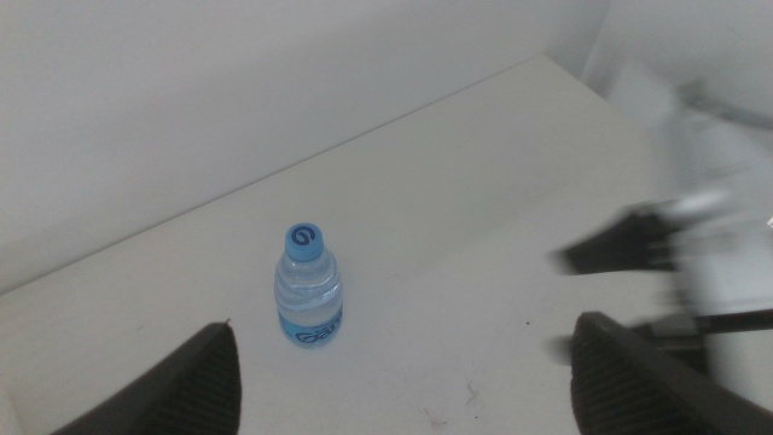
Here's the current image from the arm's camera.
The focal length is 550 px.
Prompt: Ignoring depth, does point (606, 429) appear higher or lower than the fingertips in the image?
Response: lower

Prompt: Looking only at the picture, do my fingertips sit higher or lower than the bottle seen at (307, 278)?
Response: lower

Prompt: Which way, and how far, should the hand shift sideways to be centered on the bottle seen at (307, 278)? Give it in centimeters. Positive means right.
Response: -7.2

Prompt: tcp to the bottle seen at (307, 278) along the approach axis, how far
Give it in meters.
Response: 0.324

